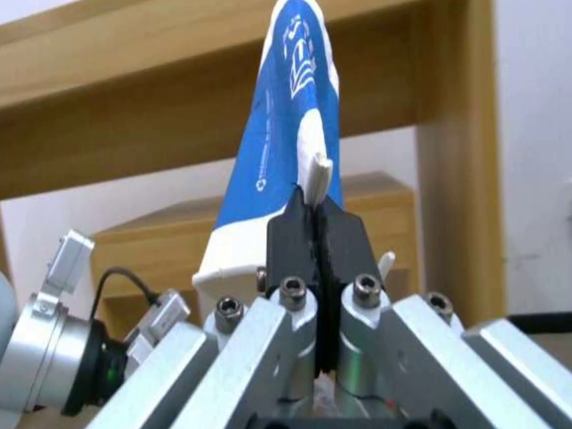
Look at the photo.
distance from pixel (459, 297) to pixel (139, 126) (centimeters)	83.9
pixel (164, 243) camera distance (centimeters)	56.6
pixel (459, 297) distance to camera (centimeters)	53.9
